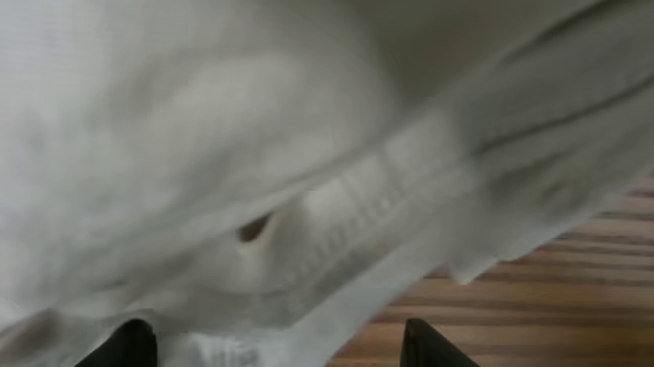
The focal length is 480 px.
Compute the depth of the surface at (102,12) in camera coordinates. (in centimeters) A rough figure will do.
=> About 10 centimeters from the camera.
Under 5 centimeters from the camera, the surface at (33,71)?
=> No.
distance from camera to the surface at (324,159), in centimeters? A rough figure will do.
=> Roughly 13 centimeters.
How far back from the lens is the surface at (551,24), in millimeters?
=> Close to 121 millimeters.
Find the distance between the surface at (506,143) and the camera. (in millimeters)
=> 136 millimeters, roughly.
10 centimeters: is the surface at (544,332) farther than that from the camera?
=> Yes.
